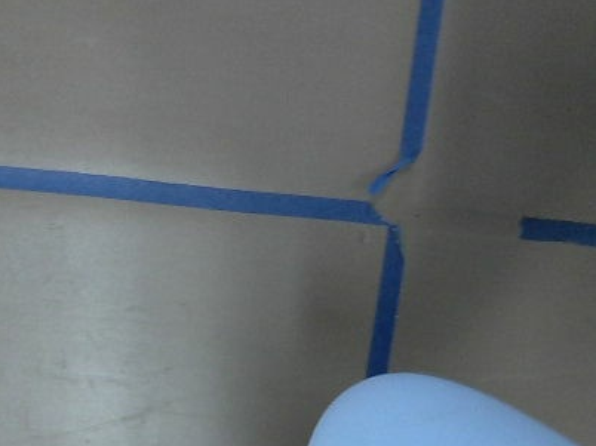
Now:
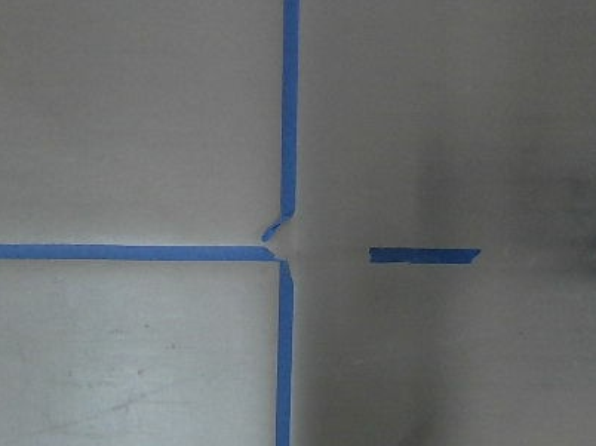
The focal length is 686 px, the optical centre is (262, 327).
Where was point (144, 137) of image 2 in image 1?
[205, 17]
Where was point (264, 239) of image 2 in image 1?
[370, 192]
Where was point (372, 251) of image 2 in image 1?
[526, 222]
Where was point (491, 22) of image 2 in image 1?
out of view
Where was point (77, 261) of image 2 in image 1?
[87, 200]
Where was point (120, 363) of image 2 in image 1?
[139, 355]
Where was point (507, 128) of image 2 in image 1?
out of view
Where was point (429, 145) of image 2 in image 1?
out of view
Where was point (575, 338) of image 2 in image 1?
out of view
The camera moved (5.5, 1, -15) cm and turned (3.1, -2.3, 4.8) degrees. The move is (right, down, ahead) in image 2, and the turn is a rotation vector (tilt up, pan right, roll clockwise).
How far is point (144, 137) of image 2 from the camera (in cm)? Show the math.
Same point in image 1: (205, 17)
Lens distortion: small
Without the rotation = (205, 17) rotated by (-3.1, 2.3, -4.8) degrees = (210, 66)
Parallax in y = 66 − 137 = -71 px
Pixels from centre = 66 − 327 = -261 px
Depth = (focal length × move down − pixels from centre × move ahead) ÷ parallax = (686 × 1 − (-261) × (-15)) ÷ (-71) = (686 − 3915) ÷ (-71) = -3229 ÷ (-71) = 45.5 cm
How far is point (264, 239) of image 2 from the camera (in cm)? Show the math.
Same point in image 1: (370, 192)
Lens distortion: small
Without the rotation = (370, 192) rotated by (-3.1, 2.3, -4.8) degrees = (387, 220)
Parallax in x = 387 − 264 = 123 px
Pixels from centre = 387 − 262 = 125 px
Depth = (focal length × move right − pixels from centre × move ahead) ÷ parallax = (686 × 5.5 − 125 × (-15)) ÷ 123 = (3773 − (-1875)) ÷ 123 = 5648 ÷ 123 = 45.9 cm
